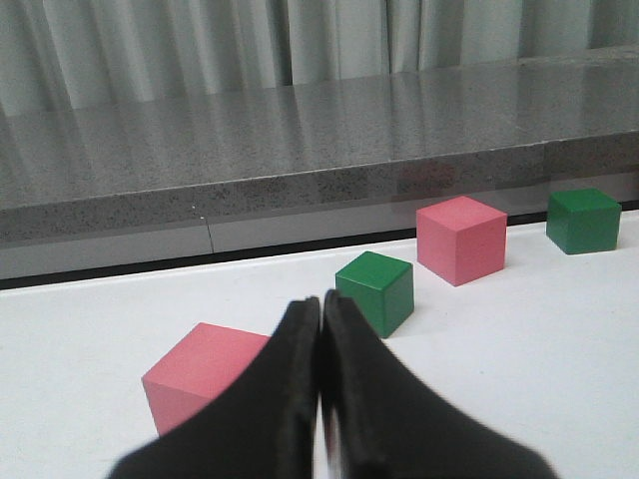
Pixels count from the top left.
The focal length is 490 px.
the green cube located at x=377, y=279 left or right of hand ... Right
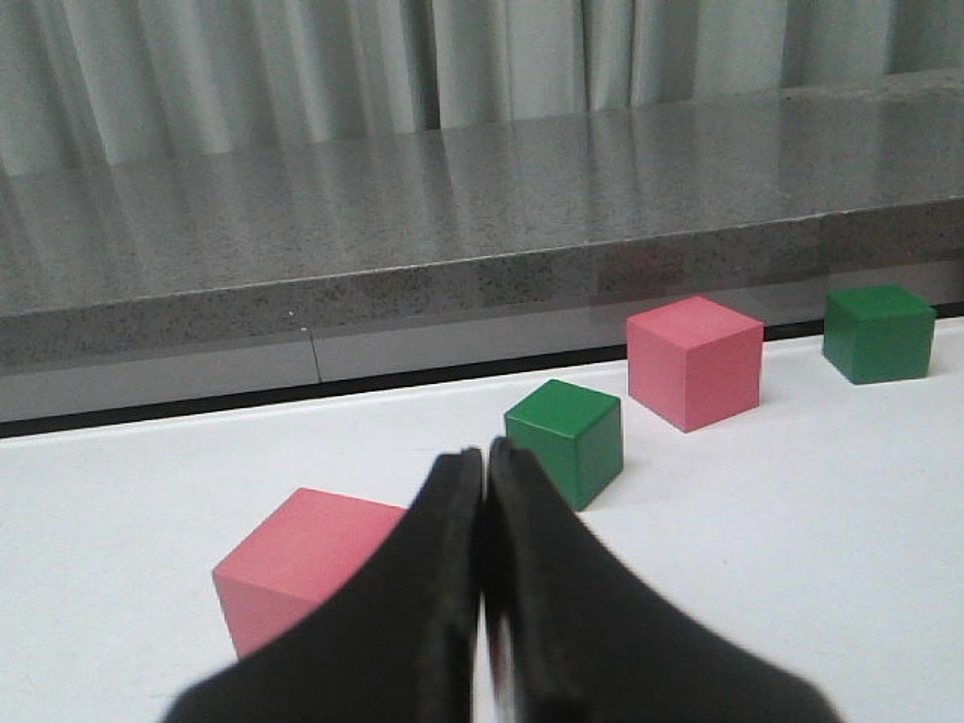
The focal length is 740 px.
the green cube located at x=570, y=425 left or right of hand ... Right
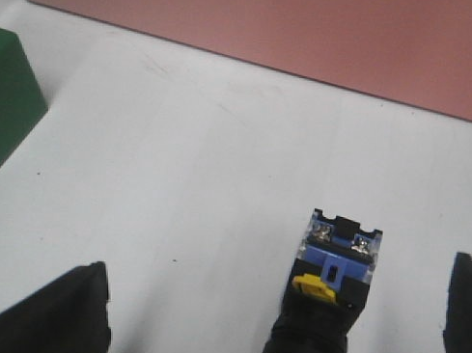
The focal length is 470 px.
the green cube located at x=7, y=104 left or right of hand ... Left
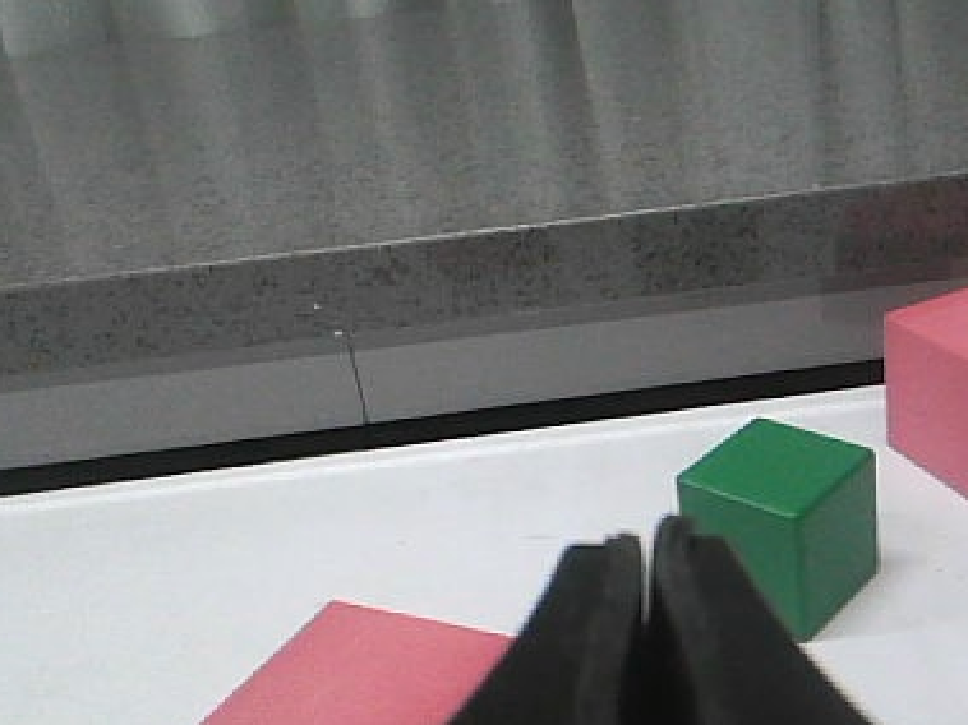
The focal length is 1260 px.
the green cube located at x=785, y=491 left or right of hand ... Right
